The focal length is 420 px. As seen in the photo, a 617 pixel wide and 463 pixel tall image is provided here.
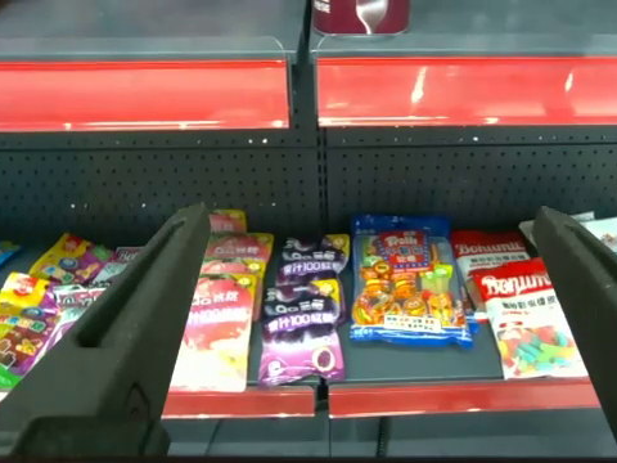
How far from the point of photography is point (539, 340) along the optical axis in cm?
52.6

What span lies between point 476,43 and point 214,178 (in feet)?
1.63

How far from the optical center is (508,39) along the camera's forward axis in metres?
0.24

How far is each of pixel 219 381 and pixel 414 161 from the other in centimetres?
42.3

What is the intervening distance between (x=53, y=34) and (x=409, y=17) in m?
0.23

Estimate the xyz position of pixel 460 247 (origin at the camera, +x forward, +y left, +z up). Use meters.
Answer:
(0.673, -0.257, -0.028)

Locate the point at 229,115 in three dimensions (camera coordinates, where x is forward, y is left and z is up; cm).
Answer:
(25.6, 4.7, 7.0)

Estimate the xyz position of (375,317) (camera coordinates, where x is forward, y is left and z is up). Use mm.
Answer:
(555, -93, -117)

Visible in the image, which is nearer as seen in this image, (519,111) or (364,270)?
(519,111)

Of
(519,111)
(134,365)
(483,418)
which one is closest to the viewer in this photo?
(134,365)

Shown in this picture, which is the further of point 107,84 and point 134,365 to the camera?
point 107,84

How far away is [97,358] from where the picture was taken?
2.98 inches

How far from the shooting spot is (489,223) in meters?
0.72

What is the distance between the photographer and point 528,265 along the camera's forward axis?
1.954ft

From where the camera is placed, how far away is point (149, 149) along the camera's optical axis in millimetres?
642

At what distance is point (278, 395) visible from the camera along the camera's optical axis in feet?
1.72

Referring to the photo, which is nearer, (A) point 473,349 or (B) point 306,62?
(B) point 306,62

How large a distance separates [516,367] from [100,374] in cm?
55.9

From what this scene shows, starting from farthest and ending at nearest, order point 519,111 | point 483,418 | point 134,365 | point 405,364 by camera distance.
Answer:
point 483,418, point 405,364, point 519,111, point 134,365

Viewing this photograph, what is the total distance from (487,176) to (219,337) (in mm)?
481

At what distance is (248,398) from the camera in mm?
529

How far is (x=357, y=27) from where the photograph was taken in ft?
0.84

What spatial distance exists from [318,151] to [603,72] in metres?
0.43
